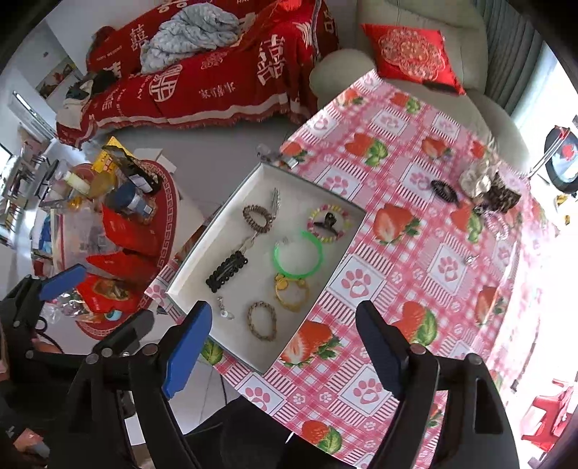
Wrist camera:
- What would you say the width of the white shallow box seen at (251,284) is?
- Probably around 21.4 centimetres.
